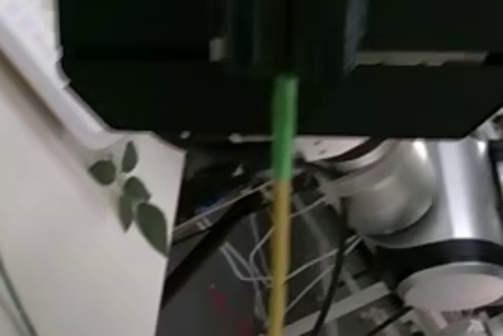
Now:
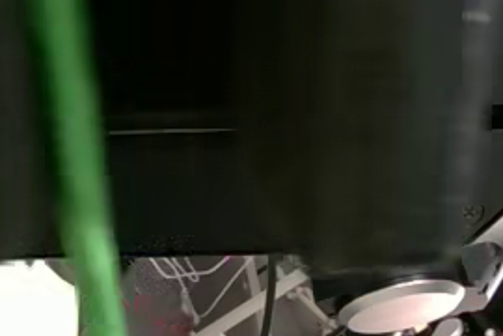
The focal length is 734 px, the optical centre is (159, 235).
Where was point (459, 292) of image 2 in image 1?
out of view
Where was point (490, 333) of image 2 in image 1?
out of view
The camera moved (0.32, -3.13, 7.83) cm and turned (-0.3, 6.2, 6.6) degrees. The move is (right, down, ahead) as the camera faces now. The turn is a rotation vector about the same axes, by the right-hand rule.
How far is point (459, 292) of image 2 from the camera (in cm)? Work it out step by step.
Same point in image 1: out of view, so can't triangulate
Depth by eye ≈ 44.5 cm
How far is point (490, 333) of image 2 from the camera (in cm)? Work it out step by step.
Same point in image 1: out of view, so can't triangulate
Depth by eye ≈ 226.2 cm
